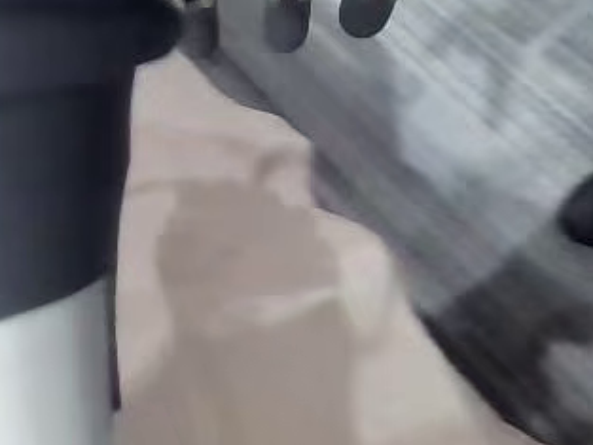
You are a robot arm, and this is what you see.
the spot at 120,129 vs the spot at 554,273 closest:
The spot at 120,129.
range the spot at 580,173 to the spot at 516,201:
6 centimetres.
depth of the spot at 527,188:
61 centimetres.
measured depth of the spot at 516,201:
61 centimetres.
